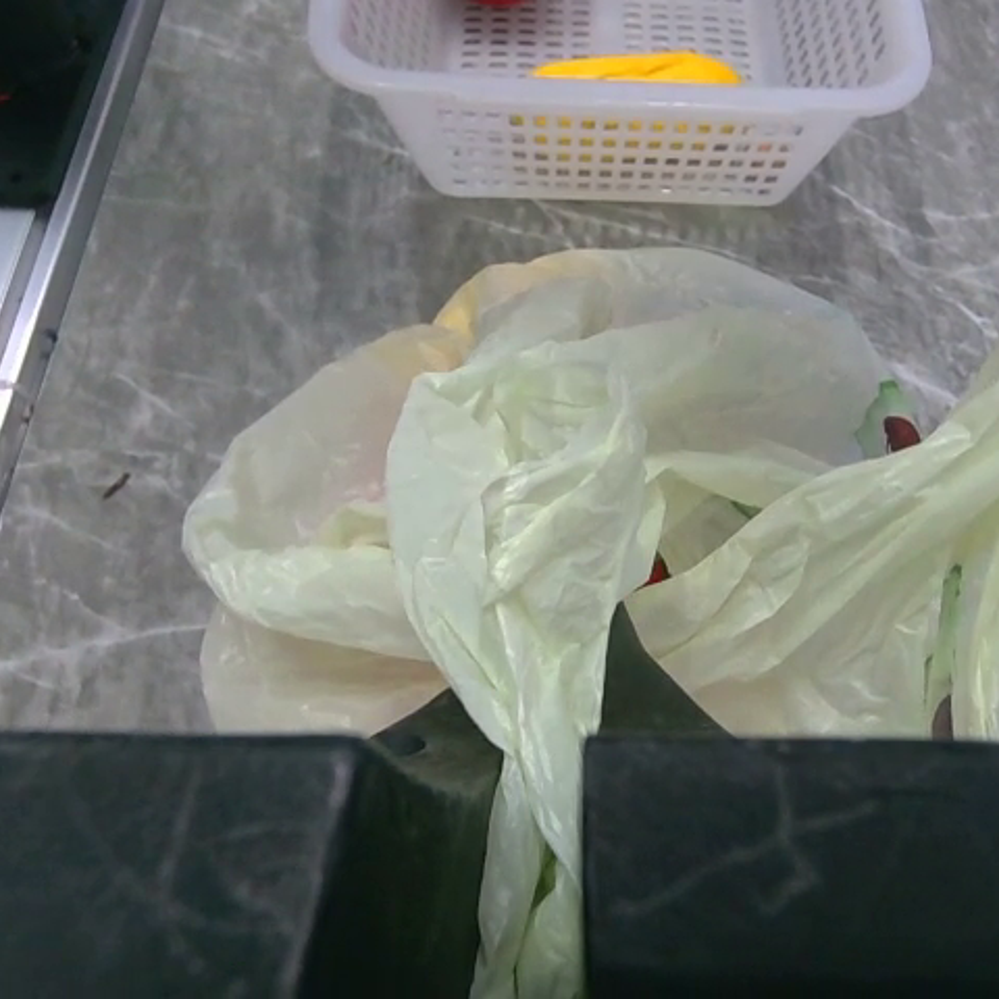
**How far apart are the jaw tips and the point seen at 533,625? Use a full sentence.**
Right now, the point seen at 533,625 is 4.1 cm from the gripper tips.

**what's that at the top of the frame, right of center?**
It's a white plastic basket with perforated sides.

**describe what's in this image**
A dark gripper is at a crumpled pale green plastic bag on a grey marbled surface, with a white perforated basket holding a yellow item behind it.

